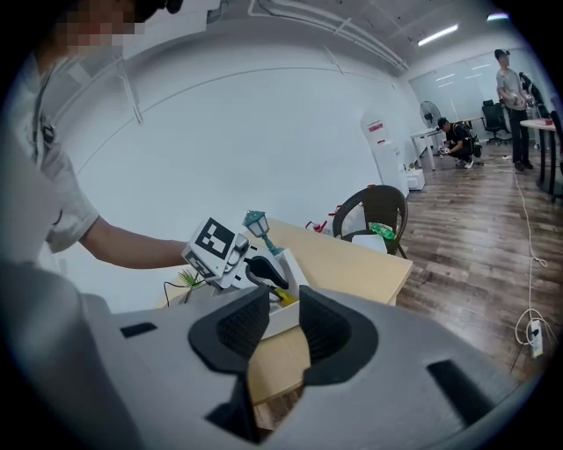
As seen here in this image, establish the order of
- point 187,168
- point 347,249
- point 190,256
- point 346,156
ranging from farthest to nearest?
point 346,156 → point 187,168 → point 347,249 → point 190,256

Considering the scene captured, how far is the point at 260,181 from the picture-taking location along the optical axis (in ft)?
3.487

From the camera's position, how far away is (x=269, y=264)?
0.260m

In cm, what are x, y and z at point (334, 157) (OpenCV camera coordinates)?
(56.5, -70.0, 132.0)

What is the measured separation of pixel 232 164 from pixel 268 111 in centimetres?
63.6

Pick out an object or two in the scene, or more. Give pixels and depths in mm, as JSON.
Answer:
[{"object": "box", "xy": [293, 273], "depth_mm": 249}]

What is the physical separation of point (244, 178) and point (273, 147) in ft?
1.253

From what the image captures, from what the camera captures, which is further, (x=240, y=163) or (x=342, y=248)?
(x=240, y=163)

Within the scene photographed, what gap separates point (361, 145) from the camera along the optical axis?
1.480 metres

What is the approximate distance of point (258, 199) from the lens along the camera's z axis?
3.505 feet

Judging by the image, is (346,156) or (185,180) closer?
(185,180)

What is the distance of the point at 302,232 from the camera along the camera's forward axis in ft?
1.763

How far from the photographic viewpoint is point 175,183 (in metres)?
0.825

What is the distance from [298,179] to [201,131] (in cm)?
92.9

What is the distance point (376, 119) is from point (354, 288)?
213.0cm

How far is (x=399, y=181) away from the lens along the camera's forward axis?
1.464 metres

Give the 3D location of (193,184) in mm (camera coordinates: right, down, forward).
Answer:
(-682, -284, 876)

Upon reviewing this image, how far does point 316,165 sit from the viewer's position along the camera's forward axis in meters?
1.243
